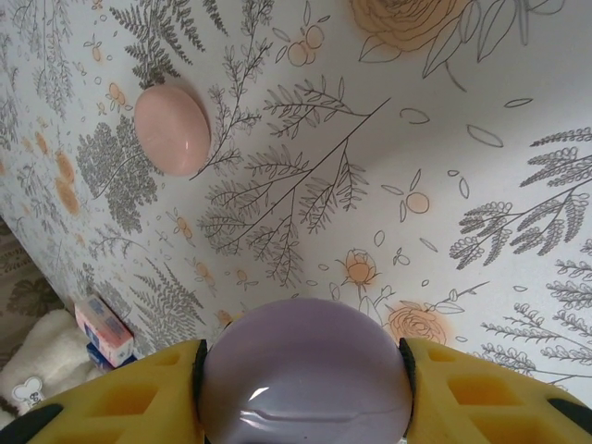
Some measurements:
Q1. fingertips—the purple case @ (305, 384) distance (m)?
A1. 0.020 m

